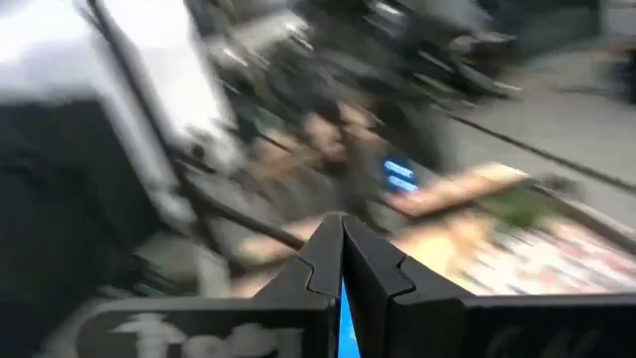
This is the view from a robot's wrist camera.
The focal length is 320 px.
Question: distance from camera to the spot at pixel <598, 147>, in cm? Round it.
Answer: approx. 256 centimeters

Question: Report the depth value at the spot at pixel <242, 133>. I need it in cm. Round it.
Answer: approx. 282 centimeters

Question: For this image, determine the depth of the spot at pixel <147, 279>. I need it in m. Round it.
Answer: approx. 0.94 meters

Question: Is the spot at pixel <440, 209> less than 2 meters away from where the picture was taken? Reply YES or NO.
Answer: YES

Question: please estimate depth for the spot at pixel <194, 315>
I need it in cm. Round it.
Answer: approx. 3 centimeters

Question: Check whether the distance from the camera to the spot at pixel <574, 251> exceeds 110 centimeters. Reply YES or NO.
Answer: NO

